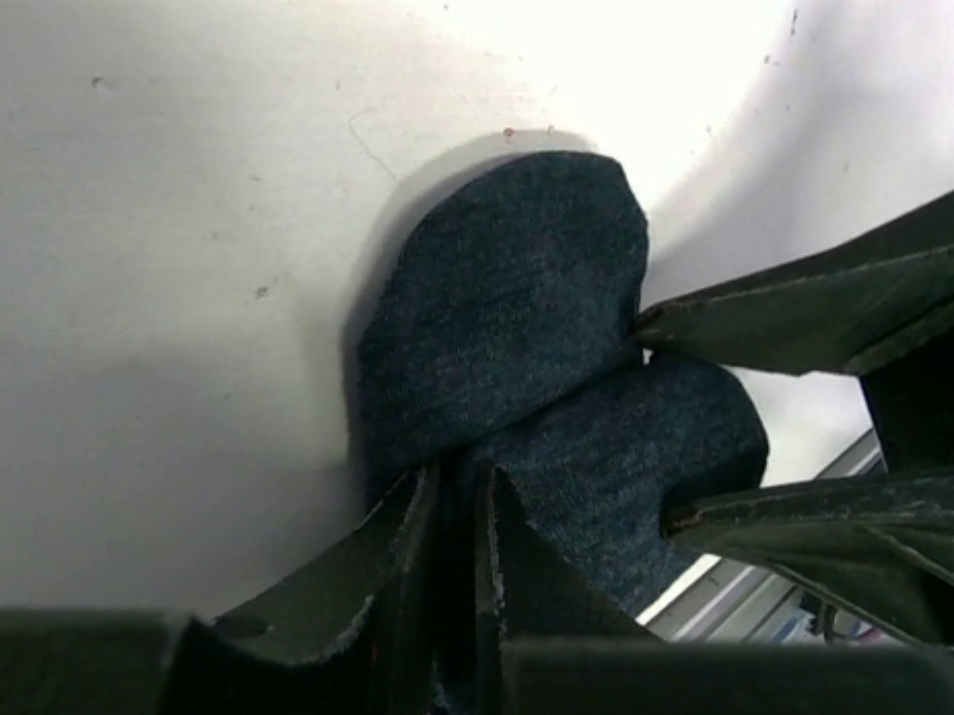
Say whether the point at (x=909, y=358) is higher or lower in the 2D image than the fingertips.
higher
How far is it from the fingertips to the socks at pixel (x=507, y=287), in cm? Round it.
4 cm
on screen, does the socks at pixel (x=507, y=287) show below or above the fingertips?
above
